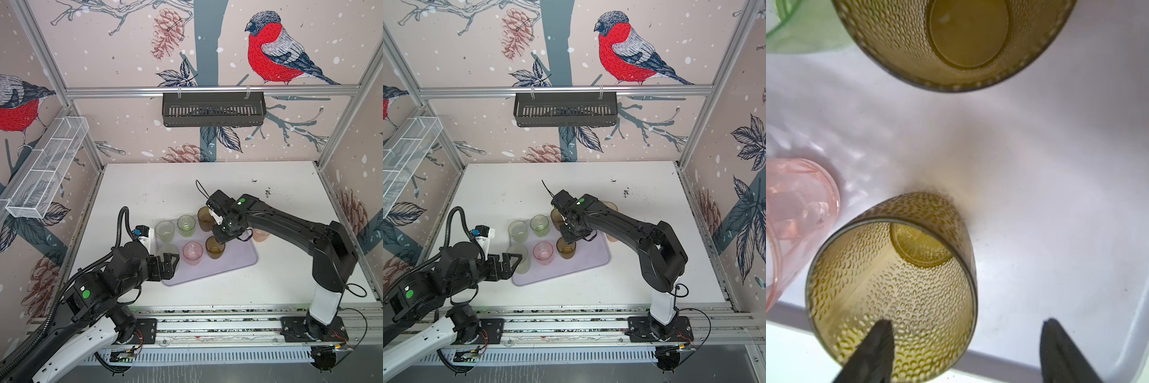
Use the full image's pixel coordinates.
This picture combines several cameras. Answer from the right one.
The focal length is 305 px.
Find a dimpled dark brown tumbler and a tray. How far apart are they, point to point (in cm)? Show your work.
Dimpled dark brown tumbler: at (892, 292), depth: about 17.6 cm
Tray: at (1121, 130), depth: about 18.4 cm
Offset in the image plane: about 16.3 cm
Depth offset = 18.4 - 17.6 = 0.8 cm
Straight-line distance = sqrt(offset in the image plane^2 + depth offset^2) = sqrt(16.3^2 + 0.8^2) = 16.3 cm
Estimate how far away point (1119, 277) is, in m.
0.200
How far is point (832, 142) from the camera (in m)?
0.195
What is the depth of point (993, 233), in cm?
20.0
